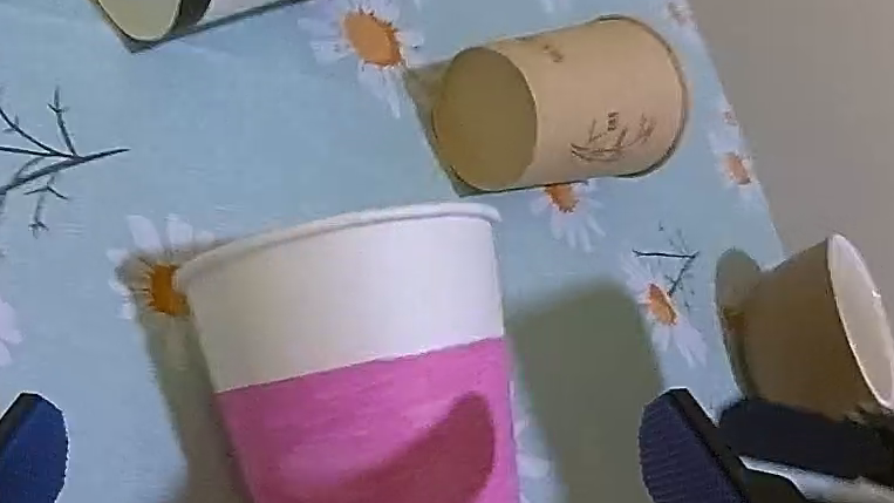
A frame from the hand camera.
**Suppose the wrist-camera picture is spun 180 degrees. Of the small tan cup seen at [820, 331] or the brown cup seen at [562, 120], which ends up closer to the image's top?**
The small tan cup

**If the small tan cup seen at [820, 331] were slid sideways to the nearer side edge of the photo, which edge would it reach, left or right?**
Right

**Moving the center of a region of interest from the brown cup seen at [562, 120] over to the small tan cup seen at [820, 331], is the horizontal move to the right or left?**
Right

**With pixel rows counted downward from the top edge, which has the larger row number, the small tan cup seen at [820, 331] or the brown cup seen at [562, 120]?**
The small tan cup

